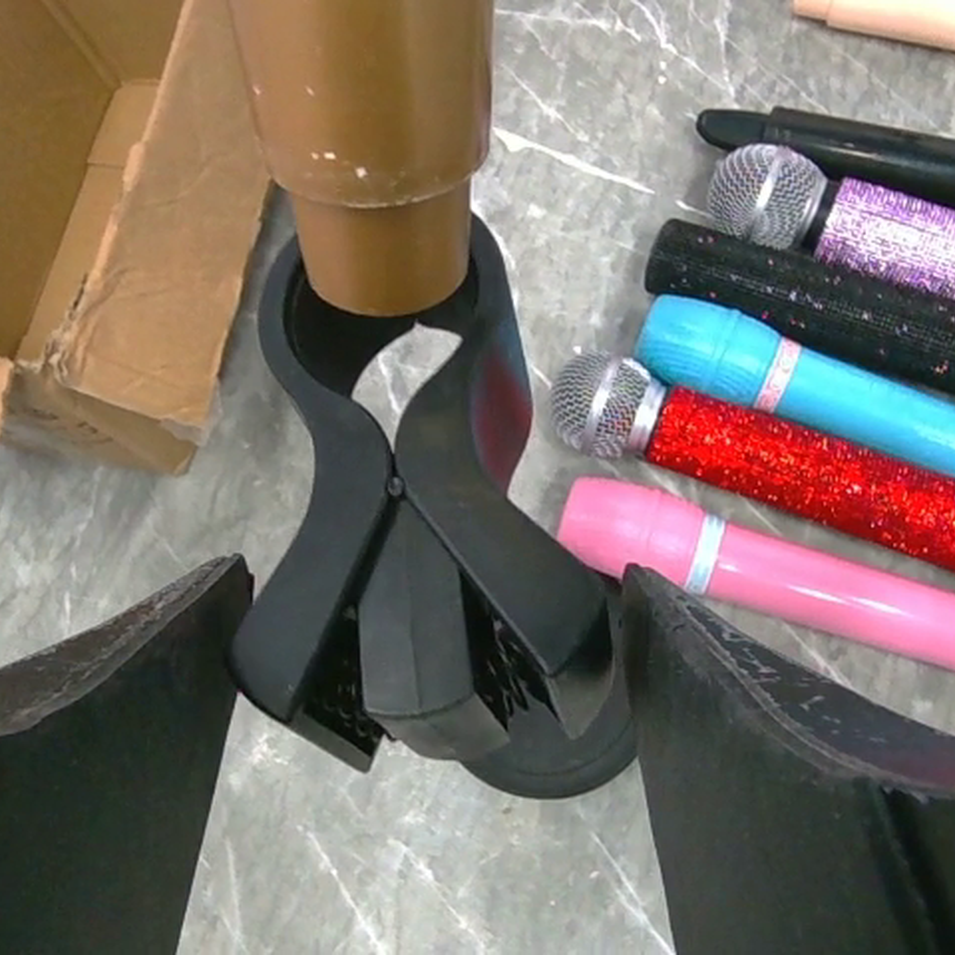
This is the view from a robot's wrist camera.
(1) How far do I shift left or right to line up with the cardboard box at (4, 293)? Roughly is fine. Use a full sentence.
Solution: For the fingers to line up with the cardboard box at (4, 293), the hand should shift 258 mm left.
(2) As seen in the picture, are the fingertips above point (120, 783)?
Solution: Yes.
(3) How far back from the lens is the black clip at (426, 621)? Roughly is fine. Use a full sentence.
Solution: The distance from the camera to the black clip at (426, 621) is 121 mm.
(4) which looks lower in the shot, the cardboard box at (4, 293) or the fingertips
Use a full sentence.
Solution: In the shot, the fingertips appear lower than the cardboard box at (4, 293).
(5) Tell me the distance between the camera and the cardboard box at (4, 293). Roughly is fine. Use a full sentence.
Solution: Seen from the camera, the cardboard box at (4, 293) lies at a depth of 479 mm.
